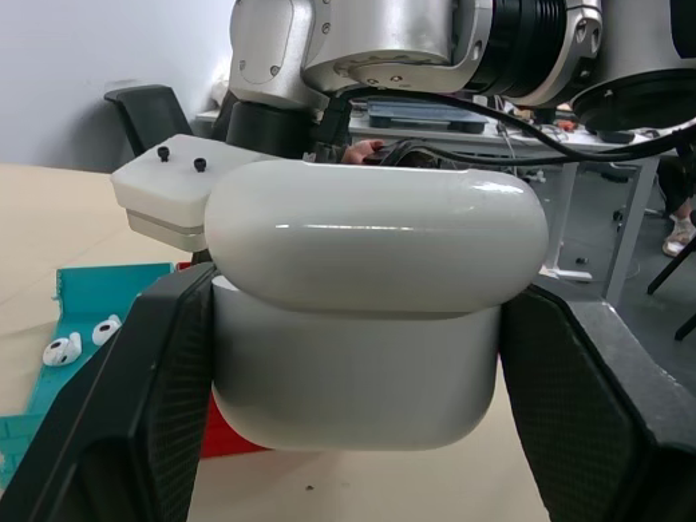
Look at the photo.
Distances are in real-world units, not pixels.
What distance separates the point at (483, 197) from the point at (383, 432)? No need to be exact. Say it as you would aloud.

Four centimetres

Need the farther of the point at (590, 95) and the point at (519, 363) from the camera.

The point at (590, 95)

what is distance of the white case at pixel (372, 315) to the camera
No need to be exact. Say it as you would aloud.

Eight centimetres

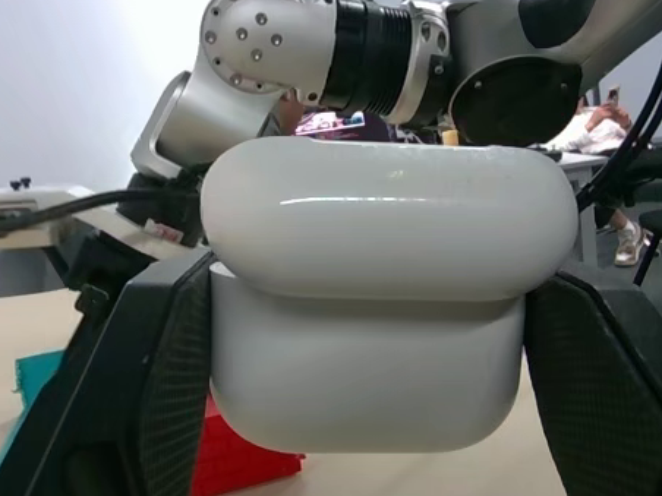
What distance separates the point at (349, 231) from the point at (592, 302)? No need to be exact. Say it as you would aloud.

Three centimetres

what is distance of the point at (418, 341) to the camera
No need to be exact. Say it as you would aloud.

Nine centimetres

